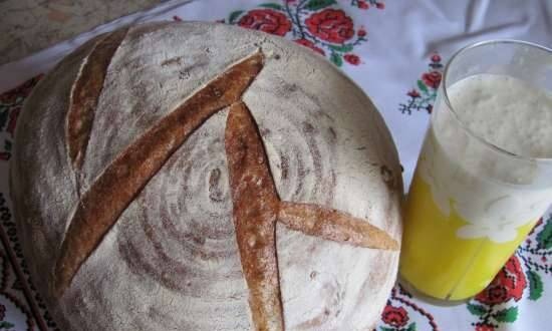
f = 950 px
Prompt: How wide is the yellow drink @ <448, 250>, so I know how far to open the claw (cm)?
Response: 6.3 centimetres.

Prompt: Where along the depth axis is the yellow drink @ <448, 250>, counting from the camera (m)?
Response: 0.562 metres.

